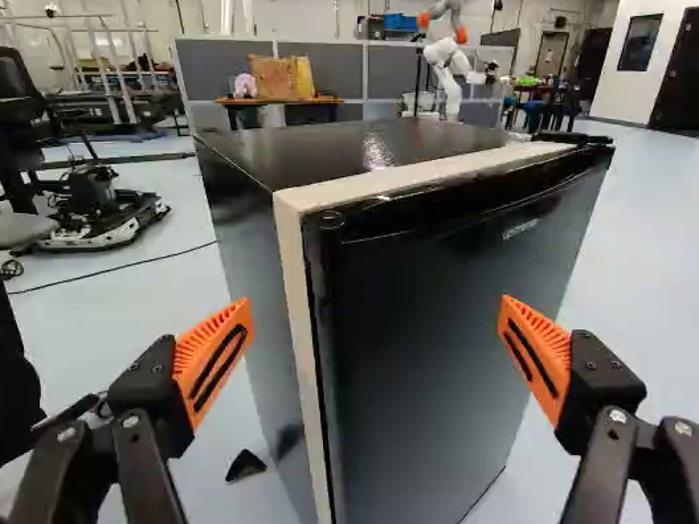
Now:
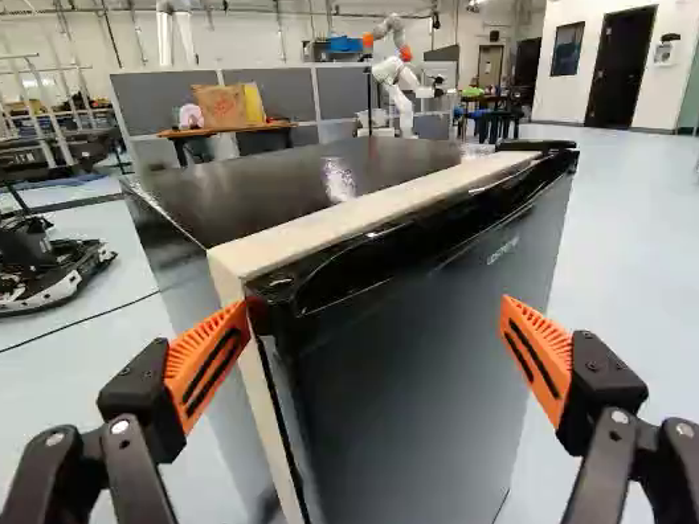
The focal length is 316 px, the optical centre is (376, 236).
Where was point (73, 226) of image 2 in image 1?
[133, 179]
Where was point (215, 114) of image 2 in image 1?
[267, 85]
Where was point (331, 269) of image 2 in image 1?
[369, 214]
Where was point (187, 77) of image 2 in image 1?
[244, 46]
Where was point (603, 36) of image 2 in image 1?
[681, 32]
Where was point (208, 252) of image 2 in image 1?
[274, 194]
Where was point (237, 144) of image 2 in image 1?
[284, 116]
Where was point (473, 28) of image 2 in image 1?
[537, 12]
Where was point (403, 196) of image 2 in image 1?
[436, 168]
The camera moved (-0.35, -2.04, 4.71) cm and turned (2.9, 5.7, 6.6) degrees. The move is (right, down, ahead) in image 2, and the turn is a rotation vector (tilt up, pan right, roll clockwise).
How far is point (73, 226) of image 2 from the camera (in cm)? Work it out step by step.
Match in image 1: (133, 179)
Lens distortion: small
Corrected for the turn = (133, 179) rotated by (-2.9, -5.7, -6.6) degrees = (76, 223)
Disparity in x = 76 - 73 = 3 px, too small to triangulate
Depth by eye ≈ 268.1 cm
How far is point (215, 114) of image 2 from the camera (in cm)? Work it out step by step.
Match in image 1: (267, 85)
Lens distortion: small
Corrected for the turn = (267, 85) rotated by (-2.9, -5.7, -6.6) degrees = (217, 114)
Disparity in x = 217 - 215 = 2 px, too small to triangulate
Depth by eye ≈ 228.7 cm
